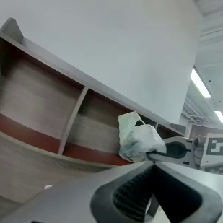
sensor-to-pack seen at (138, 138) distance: 9.1 in
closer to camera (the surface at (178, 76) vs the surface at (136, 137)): the surface at (136, 137)
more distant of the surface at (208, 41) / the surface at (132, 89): the surface at (208, 41)
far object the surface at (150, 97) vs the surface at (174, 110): the surface at (174, 110)
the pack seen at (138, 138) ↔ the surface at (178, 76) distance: 27.1 in
